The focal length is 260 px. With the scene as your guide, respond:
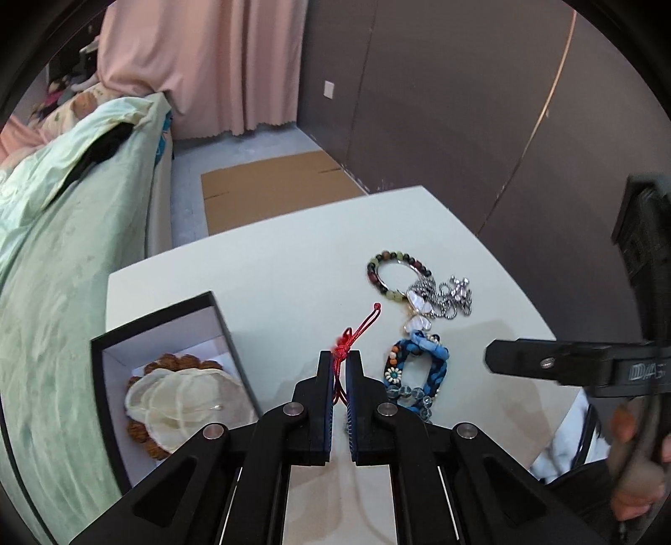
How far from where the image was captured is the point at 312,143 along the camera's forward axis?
1339 millimetres

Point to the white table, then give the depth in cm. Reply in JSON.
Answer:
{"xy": [273, 273], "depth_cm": 23.5}

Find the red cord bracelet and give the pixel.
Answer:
[352,336]

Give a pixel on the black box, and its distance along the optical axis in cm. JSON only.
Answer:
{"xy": [168, 319], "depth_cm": 14.3}

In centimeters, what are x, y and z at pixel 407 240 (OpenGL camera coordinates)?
(7.9, 5.7, -28.1)

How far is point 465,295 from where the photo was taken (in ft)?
0.801

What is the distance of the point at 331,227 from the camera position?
10.99 inches

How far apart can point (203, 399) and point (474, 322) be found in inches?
9.48

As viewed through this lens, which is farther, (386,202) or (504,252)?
(504,252)

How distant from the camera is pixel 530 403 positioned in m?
0.180

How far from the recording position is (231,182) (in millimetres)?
1037

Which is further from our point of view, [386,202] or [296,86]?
[296,86]

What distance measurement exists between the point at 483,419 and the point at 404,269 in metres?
0.165

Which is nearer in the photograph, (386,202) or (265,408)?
(265,408)

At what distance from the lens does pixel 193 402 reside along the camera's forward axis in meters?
0.132

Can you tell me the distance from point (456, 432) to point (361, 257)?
0.689 feet

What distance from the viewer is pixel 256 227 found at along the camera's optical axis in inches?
10.50

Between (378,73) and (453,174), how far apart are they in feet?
1.682

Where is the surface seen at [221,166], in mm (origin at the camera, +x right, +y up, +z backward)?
(-592, 637, -1114)

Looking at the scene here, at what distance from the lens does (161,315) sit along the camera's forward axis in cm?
13.8
